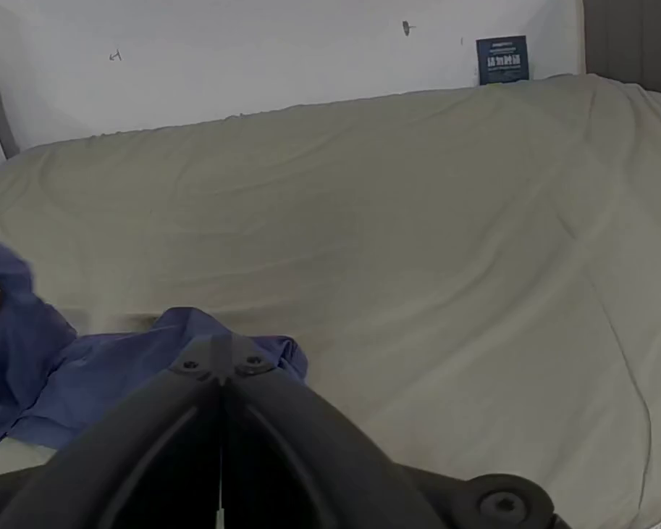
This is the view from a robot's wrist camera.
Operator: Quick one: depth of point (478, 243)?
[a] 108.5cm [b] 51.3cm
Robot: b
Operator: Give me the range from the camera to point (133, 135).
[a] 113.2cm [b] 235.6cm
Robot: a
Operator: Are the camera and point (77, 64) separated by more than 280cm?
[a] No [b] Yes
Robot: a
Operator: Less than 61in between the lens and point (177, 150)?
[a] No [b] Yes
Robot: b
